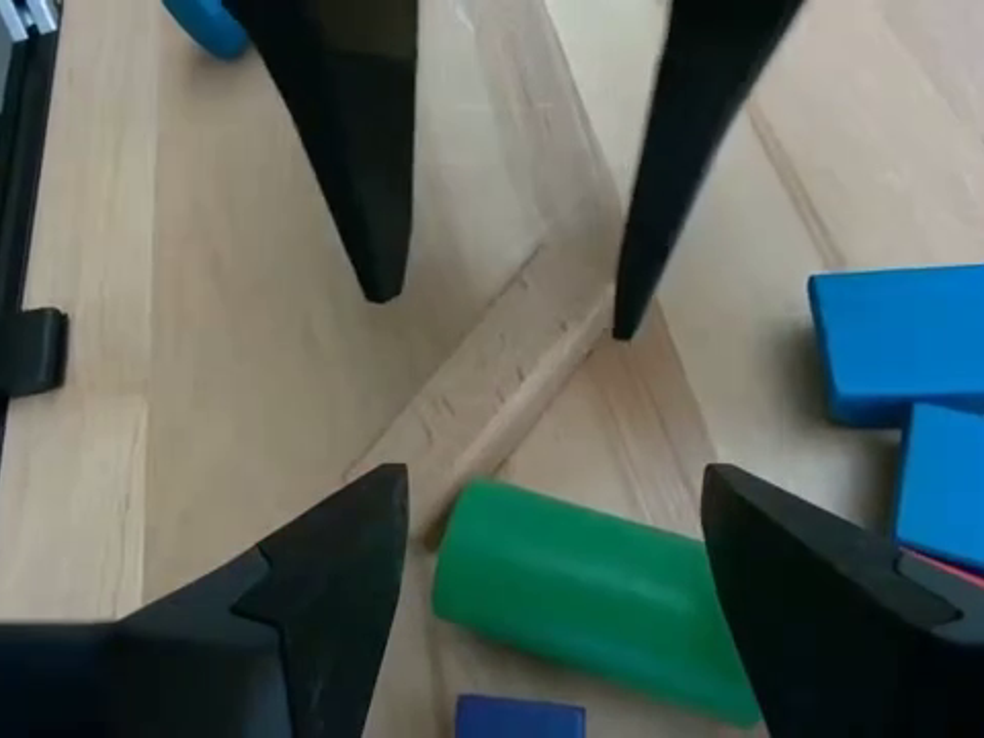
Is the gripper's horizontal pixel coordinate smaller or larger than the blue cube at (923, 337)'s, when x is measured from the right edge of the camera image?
larger
From the camera's angle, does the blue cube at (923, 337) head right if it's pushed at the green cylinder at (572, 583)?
no
Turn the image a quarter turn anticlockwise: which of the blue cube at (923, 337) or the green cylinder at (572, 583) is then nearer the right-hand edge?
the green cylinder
